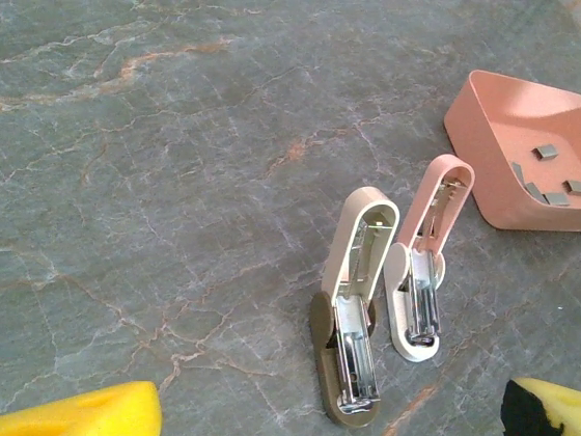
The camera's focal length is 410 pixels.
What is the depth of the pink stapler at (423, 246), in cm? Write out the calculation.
True size: about 11.0 cm
Edges: (401, 353), (443, 154)
Size in the image = sqrt((443 - 401)^2 + (353 - 154)^2) = 203 px
Distance from the camera = focal length * true size / size in the image = 410 * 11.0 / 203 = 22.2 cm
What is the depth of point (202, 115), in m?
0.254
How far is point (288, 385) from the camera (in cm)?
19.6
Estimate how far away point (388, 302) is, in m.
0.237
